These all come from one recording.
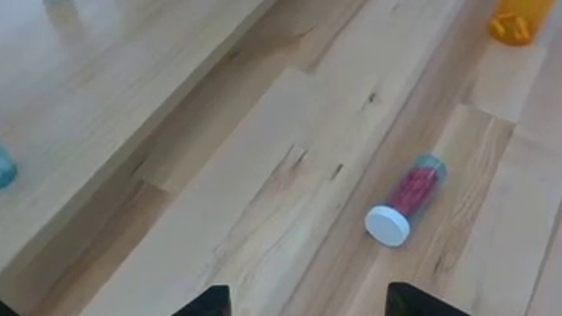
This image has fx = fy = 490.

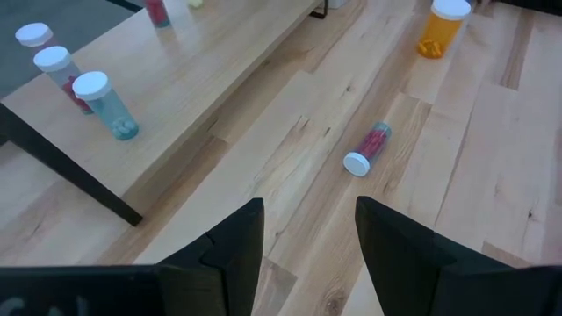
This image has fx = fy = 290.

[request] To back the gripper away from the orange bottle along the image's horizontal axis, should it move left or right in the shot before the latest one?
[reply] left
